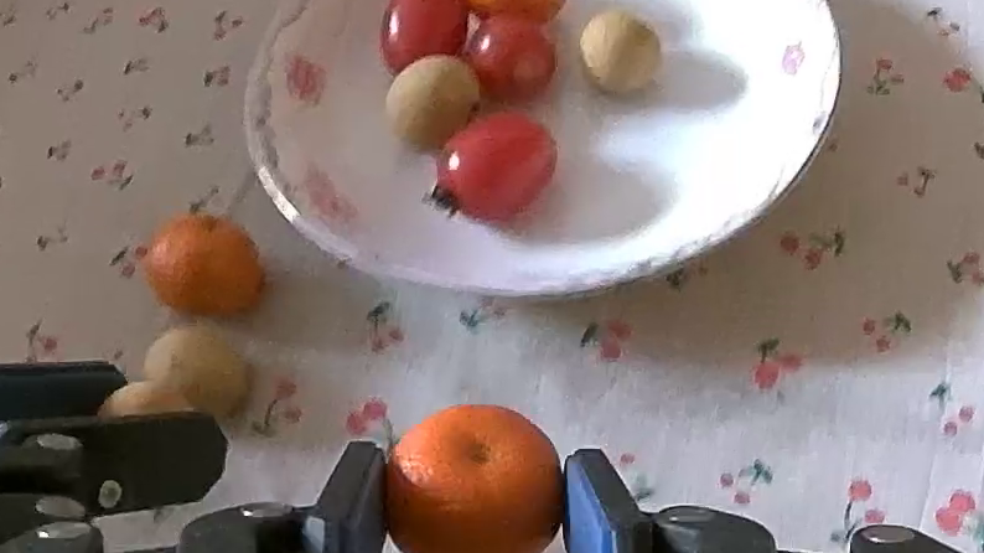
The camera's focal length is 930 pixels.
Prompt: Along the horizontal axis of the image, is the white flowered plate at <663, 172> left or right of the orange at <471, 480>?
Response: Right

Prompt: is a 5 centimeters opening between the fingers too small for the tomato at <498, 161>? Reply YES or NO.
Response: NO

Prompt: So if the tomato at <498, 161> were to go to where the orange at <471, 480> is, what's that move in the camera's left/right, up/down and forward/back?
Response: 0.8 centimeters to the left, then 6.1 centimeters down, then 12.4 centimeters back

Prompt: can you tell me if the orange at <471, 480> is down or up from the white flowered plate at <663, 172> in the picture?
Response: Down

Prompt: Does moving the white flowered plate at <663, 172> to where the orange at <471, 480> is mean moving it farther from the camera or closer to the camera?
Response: Closer

